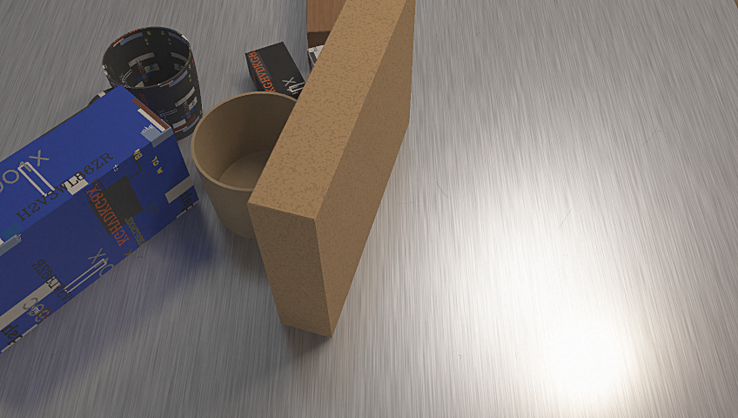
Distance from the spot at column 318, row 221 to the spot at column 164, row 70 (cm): 33.9
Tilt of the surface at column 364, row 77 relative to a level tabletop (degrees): 0
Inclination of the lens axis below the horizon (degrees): 56
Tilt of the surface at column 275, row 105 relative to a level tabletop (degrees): 89
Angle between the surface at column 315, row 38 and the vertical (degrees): 0
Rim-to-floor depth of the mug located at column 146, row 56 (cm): 7.9
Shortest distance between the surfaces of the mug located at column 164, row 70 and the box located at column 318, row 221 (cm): 14.4
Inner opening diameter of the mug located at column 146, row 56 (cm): 7.4
